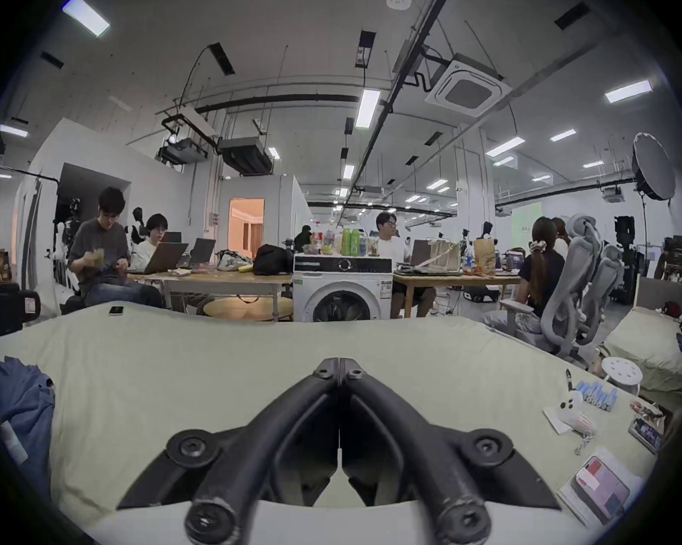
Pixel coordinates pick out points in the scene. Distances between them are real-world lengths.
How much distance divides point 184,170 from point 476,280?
277.83 inches

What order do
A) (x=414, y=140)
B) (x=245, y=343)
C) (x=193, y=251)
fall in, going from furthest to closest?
(x=414, y=140), (x=193, y=251), (x=245, y=343)

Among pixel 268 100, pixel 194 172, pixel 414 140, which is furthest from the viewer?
pixel 414 140

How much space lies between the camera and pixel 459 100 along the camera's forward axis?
2184 mm

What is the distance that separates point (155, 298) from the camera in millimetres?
1038

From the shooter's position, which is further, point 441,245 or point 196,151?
point 196,151

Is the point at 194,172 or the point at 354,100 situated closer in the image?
the point at 354,100

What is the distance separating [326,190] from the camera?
7852mm

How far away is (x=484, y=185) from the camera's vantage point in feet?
17.357

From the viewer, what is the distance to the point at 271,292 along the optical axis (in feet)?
4.012

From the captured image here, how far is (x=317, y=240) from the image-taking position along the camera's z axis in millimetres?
1555

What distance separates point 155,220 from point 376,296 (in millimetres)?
1970

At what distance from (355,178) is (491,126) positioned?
17.153ft

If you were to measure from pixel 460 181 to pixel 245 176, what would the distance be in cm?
673.5

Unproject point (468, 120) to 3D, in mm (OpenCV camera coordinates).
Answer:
(3975, -4673, 4642)

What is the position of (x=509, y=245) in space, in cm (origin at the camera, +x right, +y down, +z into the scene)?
(502.6, -77.6, 502.9)

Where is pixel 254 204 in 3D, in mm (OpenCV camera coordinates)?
(-2640, -2058, 5910)

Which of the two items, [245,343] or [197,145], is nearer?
[245,343]

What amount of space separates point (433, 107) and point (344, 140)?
10.883ft

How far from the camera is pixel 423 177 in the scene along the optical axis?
7543 mm

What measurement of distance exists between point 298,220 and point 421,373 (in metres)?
6.845

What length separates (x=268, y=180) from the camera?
5702 millimetres

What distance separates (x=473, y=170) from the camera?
529.0 centimetres
